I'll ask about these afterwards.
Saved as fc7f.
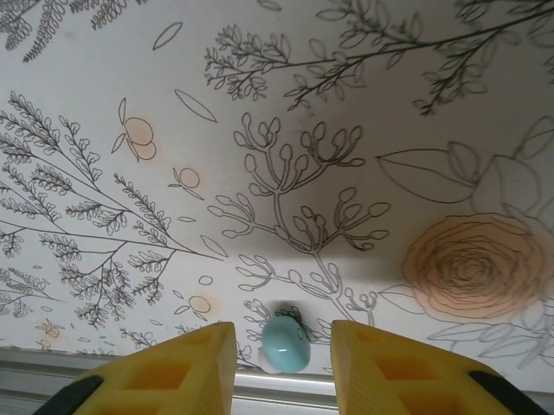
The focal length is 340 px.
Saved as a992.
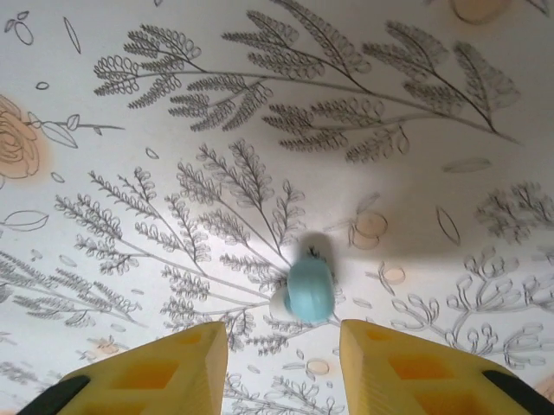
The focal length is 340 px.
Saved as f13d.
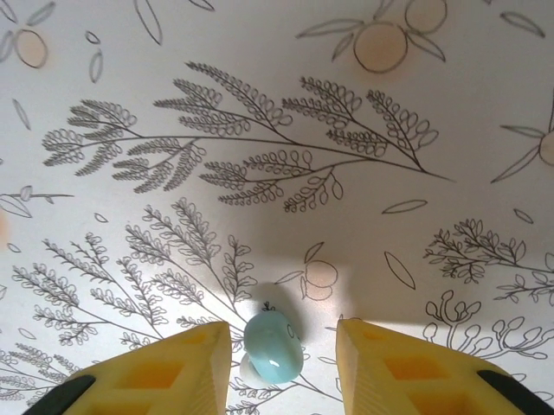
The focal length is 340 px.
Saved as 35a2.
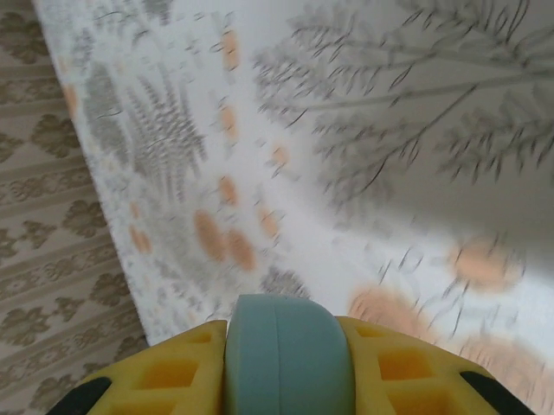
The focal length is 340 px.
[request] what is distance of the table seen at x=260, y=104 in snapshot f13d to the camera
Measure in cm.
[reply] 8.4 cm
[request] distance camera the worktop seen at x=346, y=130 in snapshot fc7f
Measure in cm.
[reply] 8.7 cm
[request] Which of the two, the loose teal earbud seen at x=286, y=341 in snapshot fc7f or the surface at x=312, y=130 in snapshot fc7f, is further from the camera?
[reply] the loose teal earbud seen at x=286, y=341 in snapshot fc7f
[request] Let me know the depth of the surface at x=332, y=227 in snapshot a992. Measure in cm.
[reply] 10.3 cm
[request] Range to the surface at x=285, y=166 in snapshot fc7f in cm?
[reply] 9.6 cm
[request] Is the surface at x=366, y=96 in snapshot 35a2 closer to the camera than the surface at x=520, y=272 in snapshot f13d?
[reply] nope
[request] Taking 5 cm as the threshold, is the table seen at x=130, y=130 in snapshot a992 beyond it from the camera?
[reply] yep
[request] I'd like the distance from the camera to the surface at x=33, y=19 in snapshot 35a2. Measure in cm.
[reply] 49.6 cm
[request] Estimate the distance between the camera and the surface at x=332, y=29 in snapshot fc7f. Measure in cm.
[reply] 7.7 cm
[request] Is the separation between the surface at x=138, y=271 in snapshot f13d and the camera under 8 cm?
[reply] nope
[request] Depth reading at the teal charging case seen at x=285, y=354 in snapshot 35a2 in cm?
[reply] 7.1 cm
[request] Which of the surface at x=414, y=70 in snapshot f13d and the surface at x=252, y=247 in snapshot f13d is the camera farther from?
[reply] the surface at x=252, y=247 in snapshot f13d
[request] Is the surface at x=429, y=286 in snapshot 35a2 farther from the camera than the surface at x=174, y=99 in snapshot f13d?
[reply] yep
